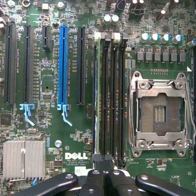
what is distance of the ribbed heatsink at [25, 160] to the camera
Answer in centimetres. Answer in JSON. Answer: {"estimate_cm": 17.9}
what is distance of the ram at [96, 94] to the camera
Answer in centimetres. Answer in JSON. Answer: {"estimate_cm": 18.8}
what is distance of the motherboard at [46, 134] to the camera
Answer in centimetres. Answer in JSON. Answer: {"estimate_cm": 18.9}
